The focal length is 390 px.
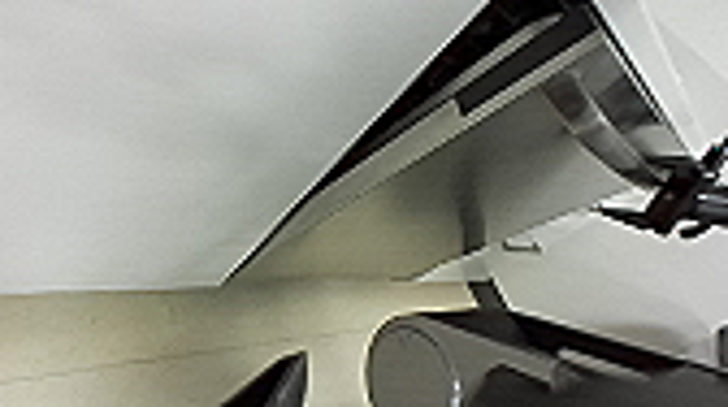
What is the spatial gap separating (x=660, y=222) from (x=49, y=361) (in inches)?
39.40

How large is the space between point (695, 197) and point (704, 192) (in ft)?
0.04

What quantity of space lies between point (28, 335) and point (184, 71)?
0.60 metres

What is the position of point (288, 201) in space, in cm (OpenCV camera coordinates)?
(-11.6, -0.3, 60.4)

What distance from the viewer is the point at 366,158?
1.813ft

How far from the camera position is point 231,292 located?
2.959ft

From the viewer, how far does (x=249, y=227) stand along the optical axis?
25.23 inches

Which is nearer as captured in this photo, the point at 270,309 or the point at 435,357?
the point at 435,357

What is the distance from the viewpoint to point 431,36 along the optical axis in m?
0.40

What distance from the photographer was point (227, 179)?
512 mm

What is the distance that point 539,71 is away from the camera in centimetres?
35.9

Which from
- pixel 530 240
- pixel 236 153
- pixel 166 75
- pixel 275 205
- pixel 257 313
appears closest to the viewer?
pixel 166 75

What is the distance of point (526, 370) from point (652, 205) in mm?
445

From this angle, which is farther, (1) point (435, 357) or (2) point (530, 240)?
(2) point (530, 240)

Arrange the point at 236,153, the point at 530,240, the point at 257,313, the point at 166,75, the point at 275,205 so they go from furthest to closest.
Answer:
the point at 530,240 > the point at 257,313 > the point at 275,205 > the point at 236,153 > the point at 166,75

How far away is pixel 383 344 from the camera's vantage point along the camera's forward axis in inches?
16.80

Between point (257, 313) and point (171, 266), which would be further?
point (257, 313)

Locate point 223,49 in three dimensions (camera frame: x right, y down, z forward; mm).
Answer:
(-127, -139, 355)

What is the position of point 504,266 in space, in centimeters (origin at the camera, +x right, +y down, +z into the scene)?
(52.0, 23.4, 145.1)

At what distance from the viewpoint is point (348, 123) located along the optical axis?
48.3 cm

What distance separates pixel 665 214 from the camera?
0.59 meters

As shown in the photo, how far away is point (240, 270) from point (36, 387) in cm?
35.4

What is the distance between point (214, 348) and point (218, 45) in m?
0.66
